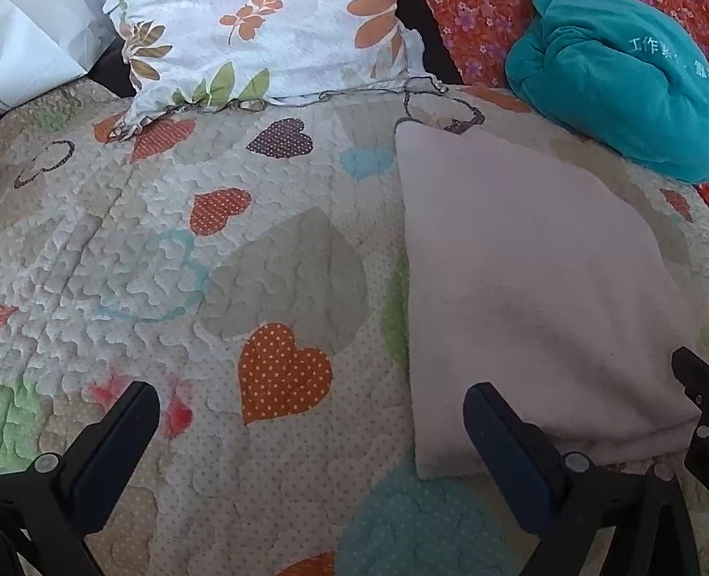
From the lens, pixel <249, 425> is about 0.171 m away.
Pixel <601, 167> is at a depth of 0.332 m.
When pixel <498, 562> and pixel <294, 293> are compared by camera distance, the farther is pixel <294, 293>.
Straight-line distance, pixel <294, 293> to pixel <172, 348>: 0.085 m.
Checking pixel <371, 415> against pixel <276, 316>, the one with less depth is pixel <371, 415>.
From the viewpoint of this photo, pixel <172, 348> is 0.198 m away.
